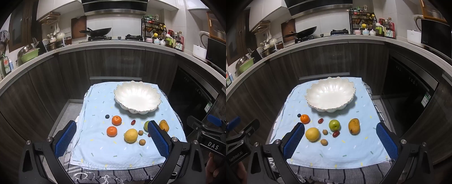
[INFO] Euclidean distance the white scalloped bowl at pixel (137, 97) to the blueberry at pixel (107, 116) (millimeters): 250
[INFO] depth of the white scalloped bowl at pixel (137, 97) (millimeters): 553
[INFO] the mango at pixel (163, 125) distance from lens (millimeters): 335
